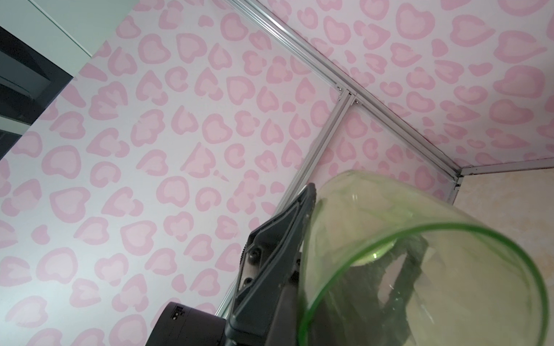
Estimate depth: the spot at [177, 277]. Measure in cm. Reply in plain English. Depth: 58.8cm.
Estimate depth: the spot at [401, 150]. Measure in cm. Reply in plain English. Depth: 69.2cm.
Estimate depth: the spot at [363, 56]. Measure in cm. Reply in plain English. Depth: 55.9cm.
Estimate depth: the spot at [426, 135]. Measure in cm. Reply in plain English. Depth: 65.7cm.
Estimate depth: the spot at [232, 46]. Measure in cm. Reply in plain English. Depth: 63.5cm.
Estimate depth: the spot at [152, 297]. Measure in cm. Reply in plain English. Depth: 57.8cm.
